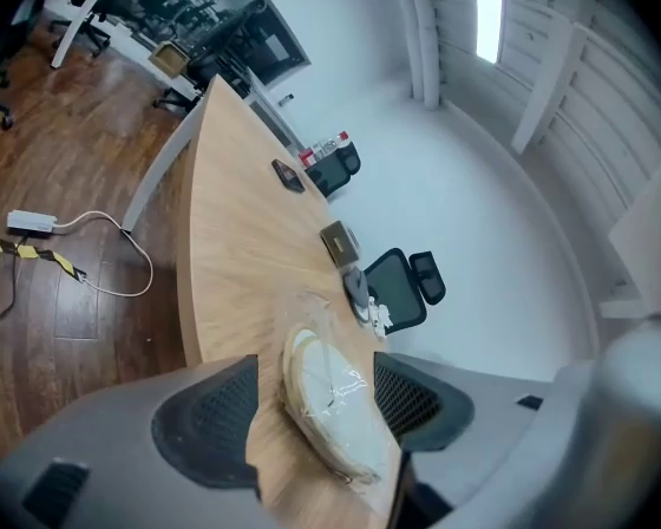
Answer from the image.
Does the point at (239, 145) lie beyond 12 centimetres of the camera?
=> yep
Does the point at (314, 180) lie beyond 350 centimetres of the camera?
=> nope
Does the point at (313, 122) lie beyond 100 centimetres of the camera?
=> yep
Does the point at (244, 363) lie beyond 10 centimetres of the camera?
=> nope
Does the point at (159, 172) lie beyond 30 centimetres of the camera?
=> yep
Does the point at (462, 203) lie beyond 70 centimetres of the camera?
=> yep
